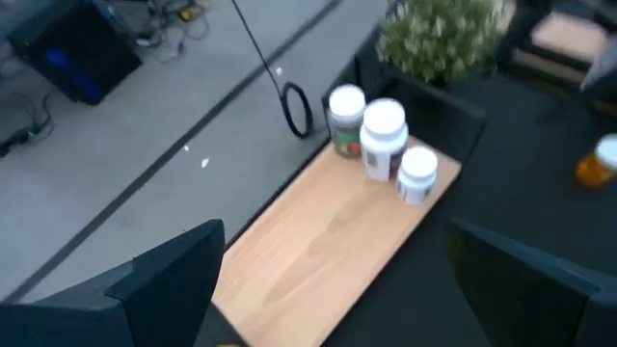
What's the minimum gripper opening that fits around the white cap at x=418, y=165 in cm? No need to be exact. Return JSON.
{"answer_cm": 4}
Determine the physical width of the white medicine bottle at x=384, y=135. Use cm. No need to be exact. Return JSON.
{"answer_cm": 6}
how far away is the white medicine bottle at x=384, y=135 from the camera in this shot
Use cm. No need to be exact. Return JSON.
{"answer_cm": 40}
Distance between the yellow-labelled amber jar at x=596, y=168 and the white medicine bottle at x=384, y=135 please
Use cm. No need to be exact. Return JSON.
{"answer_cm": 34}
